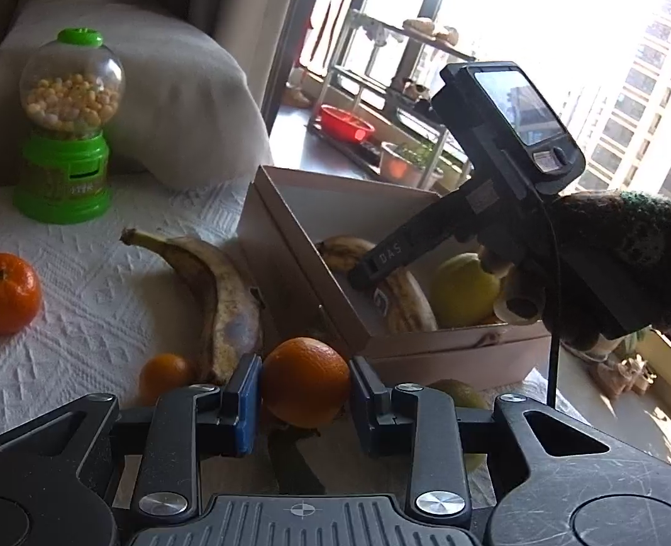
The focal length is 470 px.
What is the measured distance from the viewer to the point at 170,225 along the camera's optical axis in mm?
380

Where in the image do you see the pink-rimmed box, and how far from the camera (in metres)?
(426, 341), 0.257 metres

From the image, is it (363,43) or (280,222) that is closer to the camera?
(280,222)

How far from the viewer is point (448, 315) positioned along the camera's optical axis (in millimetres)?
382

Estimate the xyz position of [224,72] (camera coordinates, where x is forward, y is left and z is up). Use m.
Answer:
(0.413, 0.105, 0.191)

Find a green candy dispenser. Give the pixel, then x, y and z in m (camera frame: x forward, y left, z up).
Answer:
[65, 140], at (0.307, 0.205, 0.101)

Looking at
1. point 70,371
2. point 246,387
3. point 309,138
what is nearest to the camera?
point 246,387

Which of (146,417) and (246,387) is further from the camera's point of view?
(246,387)

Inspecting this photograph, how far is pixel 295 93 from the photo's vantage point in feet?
10.494

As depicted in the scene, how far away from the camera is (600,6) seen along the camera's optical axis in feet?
6.068

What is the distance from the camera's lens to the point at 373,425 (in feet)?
0.342

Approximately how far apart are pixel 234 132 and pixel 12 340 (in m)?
0.270

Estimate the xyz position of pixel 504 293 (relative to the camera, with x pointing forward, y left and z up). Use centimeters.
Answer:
(28.6, -10.7, -1.3)

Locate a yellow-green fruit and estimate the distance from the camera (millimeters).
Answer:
(463, 286), 378 millimeters

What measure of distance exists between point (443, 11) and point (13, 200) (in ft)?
9.408

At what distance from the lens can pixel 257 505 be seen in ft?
0.203

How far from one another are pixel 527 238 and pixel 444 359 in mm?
87

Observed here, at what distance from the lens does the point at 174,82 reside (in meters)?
0.381

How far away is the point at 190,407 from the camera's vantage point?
93 mm

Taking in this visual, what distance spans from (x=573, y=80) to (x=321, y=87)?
5.281ft
